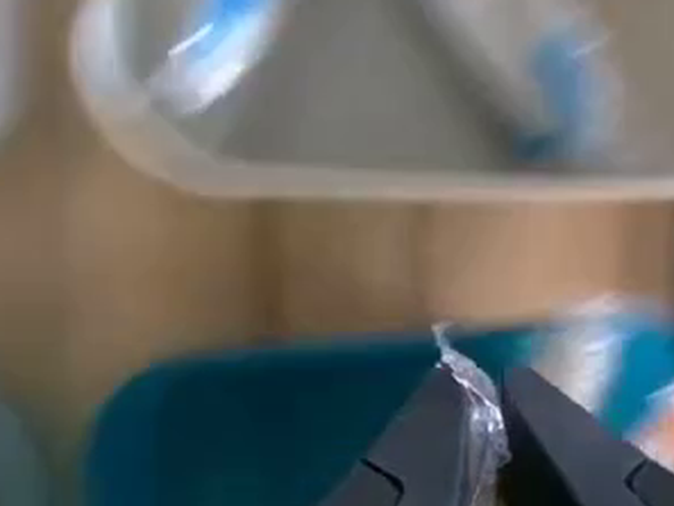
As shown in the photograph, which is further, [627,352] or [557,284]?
[557,284]

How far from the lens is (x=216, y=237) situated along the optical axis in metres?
0.198

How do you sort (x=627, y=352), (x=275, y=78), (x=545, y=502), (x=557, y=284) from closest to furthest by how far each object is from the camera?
1. (x=545, y=502)
2. (x=627, y=352)
3. (x=275, y=78)
4. (x=557, y=284)

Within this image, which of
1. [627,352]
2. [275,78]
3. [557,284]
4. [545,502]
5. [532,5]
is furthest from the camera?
[557,284]

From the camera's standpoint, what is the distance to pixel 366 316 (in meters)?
0.207

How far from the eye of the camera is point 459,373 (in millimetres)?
100

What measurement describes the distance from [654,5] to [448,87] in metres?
0.057

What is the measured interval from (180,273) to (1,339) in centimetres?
4.5

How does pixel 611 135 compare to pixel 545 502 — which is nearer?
pixel 545 502

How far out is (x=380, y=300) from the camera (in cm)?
20.8

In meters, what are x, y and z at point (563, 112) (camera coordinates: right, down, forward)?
(0.052, -0.032, 0.164)

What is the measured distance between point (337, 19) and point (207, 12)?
0.171ft

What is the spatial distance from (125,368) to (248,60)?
0.286ft

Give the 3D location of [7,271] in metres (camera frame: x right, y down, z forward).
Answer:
(-0.079, 0.004, 0.187)

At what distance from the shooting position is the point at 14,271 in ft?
0.614

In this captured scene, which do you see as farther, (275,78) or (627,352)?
(275,78)

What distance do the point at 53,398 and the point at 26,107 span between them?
72 millimetres

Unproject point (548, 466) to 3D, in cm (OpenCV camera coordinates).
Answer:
(2.1, 2.2, 7.2)

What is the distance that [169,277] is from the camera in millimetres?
195

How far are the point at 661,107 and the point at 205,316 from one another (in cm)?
12.6

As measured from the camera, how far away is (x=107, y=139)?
19.2 centimetres

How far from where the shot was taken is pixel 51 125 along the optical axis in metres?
0.189

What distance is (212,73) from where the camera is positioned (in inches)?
5.91
